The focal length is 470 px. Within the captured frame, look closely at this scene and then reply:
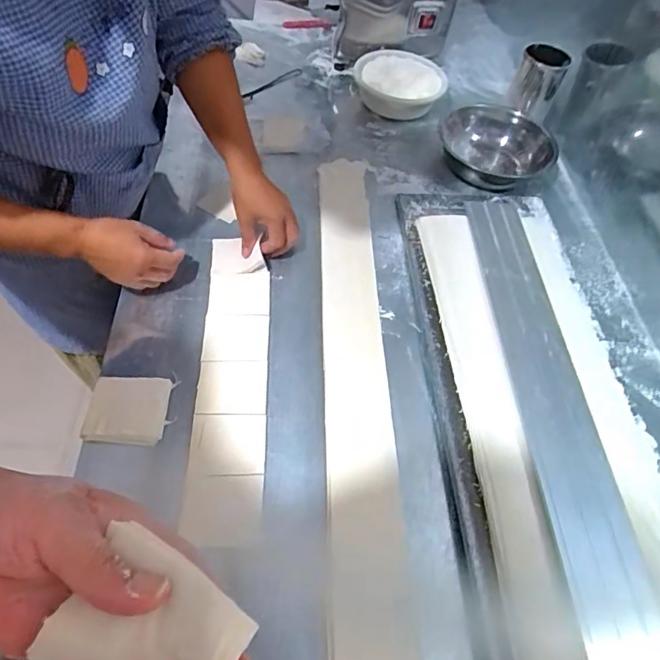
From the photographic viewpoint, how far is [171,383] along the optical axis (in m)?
0.598

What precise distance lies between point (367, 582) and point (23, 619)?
13.53 inches

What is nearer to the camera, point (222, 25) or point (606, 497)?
point (606, 497)

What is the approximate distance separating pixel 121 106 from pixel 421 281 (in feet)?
1.529

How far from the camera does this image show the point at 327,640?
0.470 m

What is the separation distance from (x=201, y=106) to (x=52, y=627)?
640 millimetres

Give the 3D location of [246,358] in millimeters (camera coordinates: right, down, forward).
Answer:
(-113, 39, 634)

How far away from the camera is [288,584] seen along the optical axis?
497 millimetres

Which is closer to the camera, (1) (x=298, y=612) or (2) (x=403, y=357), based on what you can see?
(1) (x=298, y=612)

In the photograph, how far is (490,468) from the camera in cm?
55.2

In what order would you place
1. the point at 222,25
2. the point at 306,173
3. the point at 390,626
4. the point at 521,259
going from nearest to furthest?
1. the point at 390,626
2. the point at 222,25
3. the point at 521,259
4. the point at 306,173

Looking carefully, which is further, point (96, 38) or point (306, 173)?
point (306, 173)

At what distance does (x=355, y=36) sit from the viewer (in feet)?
3.913

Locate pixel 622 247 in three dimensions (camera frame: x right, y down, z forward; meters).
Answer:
(0.533, -0.151, 0.855)

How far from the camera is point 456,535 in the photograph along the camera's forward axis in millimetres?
541

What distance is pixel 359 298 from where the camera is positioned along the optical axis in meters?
0.711

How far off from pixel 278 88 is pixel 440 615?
105.9 centimetres

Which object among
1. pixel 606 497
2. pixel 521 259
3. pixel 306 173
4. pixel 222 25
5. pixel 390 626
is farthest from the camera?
pixel 306 173

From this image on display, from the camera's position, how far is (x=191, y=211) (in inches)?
32.09

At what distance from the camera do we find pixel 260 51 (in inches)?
43.40

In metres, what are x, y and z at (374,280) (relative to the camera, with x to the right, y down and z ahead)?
(0.070, -0.078, 0.735)

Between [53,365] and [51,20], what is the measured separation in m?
1.727

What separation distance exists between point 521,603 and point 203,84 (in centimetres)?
73.9
